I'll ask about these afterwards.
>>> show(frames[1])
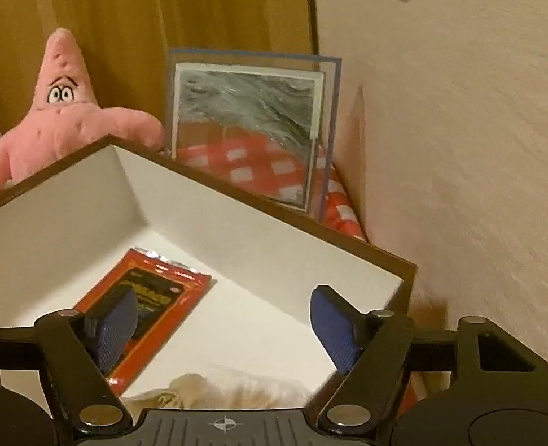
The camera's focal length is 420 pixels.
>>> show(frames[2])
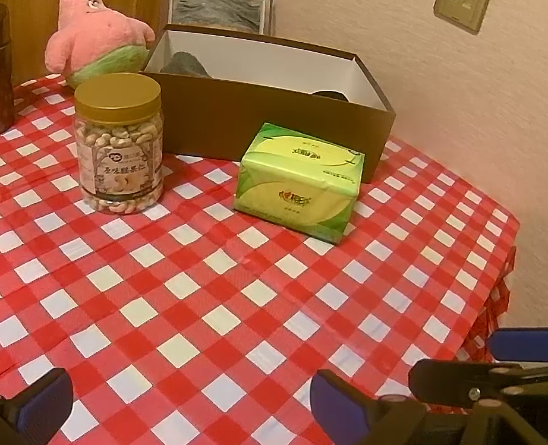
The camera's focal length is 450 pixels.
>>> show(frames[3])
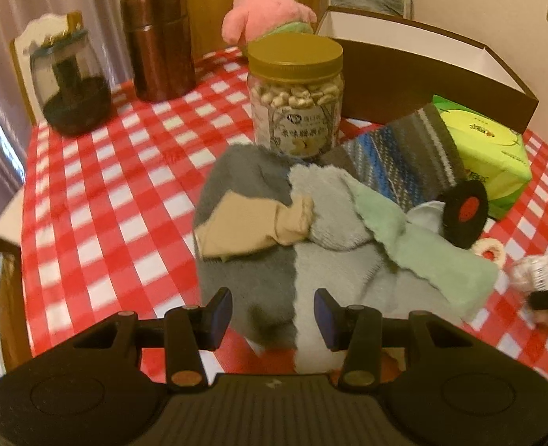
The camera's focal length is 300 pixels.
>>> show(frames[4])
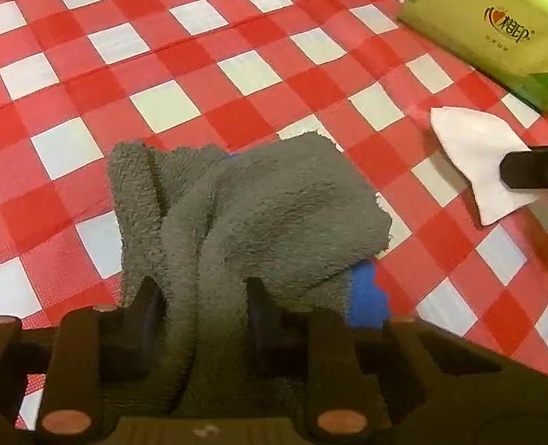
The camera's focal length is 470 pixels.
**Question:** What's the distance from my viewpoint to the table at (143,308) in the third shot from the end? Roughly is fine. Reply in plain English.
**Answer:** The table at (143,308) in the third shot from the end sits 0.39 m from the camera.

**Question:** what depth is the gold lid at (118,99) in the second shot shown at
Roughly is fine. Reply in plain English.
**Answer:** Looking through the camera, the gold lid at (118,99) in the second shot shown is about 0.42 m away.

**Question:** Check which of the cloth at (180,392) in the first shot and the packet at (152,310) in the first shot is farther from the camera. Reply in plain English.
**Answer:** Of the two, the cloth at (180,392) in the first shot and the packet at (152,310) in the first shot, the farther is the packet.

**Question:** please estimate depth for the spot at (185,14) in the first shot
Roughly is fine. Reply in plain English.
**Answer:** The spot at (185,14) in the first shot appears at a camera distance of 0.50 m.

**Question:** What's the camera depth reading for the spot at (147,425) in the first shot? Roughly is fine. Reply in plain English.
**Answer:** From where the picture was taken, the spot at (147,425) in the first shot is about 0.06 m away.

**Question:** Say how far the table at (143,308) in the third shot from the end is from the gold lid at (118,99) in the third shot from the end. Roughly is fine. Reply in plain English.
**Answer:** Going straight from the table at (143,308) in the third shot from the end to the gold lid at (118,99) in the third shot from the end covers 0.21 m.

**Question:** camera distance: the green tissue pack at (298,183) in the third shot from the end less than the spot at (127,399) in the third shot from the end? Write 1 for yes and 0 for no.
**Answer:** 0

